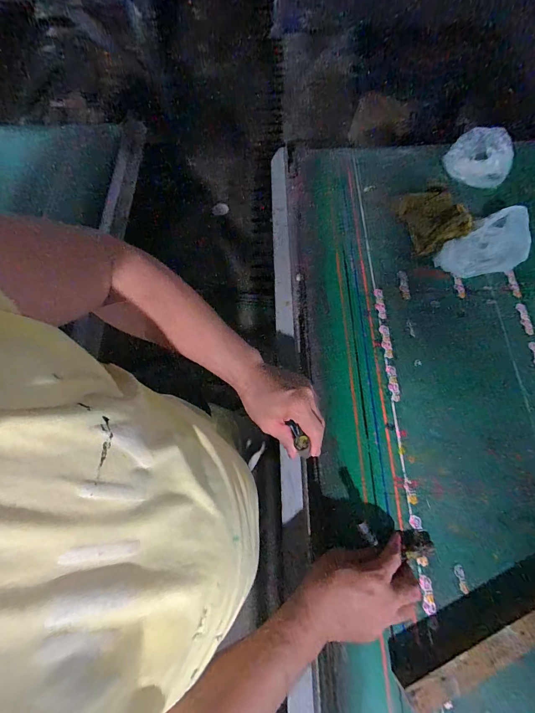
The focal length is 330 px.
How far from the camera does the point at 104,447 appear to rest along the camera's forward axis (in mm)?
223

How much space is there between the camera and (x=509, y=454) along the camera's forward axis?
508 millimetres

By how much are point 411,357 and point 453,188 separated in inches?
15.05

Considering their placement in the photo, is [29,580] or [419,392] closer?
[29,580]

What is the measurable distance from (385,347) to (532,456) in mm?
272

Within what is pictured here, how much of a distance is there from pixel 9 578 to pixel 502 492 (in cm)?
58.6

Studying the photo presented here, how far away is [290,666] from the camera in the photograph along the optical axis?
0.351 metres

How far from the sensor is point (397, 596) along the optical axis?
386mm

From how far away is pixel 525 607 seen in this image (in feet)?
1.352

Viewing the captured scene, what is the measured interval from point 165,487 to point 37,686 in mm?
125

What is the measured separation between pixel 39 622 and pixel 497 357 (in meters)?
0.663

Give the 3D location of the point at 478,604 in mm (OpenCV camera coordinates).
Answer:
(275, 323, 431)

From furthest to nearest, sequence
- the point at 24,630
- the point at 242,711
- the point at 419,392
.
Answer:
the point at 419,392 → the point at 242,711 → the point at 24,630

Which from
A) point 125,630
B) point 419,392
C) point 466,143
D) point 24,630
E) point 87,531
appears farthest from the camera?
point 466,143

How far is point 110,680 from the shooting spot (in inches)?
8.06

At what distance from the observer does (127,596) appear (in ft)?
0.744

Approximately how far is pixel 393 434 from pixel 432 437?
0.059 m

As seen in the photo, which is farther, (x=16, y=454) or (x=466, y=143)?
(x=466, y=143)

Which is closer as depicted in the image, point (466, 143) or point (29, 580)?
point (29, 580)

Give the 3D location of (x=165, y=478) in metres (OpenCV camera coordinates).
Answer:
(-0.085, 0.101, 0.273)

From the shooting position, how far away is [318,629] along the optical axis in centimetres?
36.7

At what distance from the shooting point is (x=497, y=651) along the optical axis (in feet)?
1.267

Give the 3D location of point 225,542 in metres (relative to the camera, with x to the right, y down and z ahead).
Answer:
(-0.040, 0.174, 0.310)
